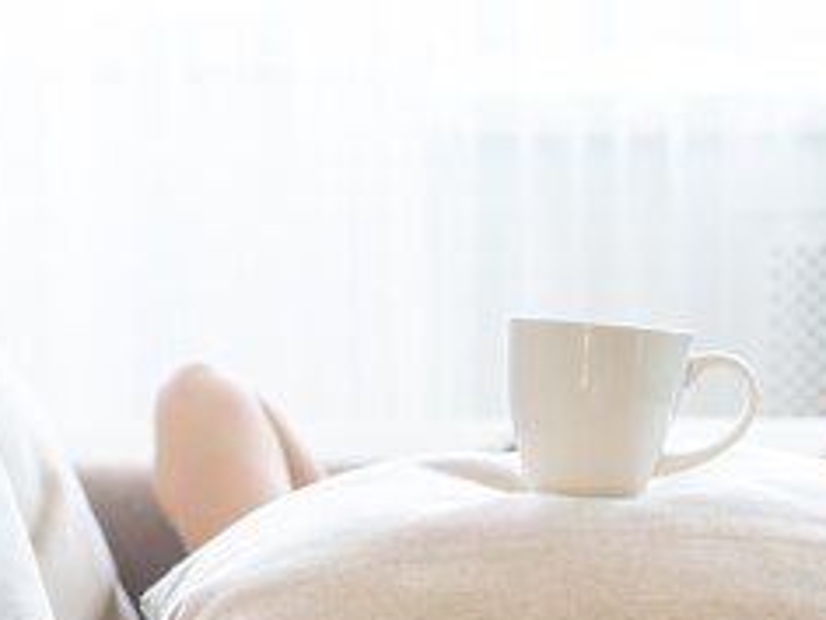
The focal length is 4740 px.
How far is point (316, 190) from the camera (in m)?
3.347
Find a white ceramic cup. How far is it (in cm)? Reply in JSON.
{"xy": [610, 404], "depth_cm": 215.5}
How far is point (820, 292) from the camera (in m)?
3.422
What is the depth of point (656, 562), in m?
2.051
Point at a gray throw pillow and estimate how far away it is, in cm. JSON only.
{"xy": [19, 453], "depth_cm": 249.4}
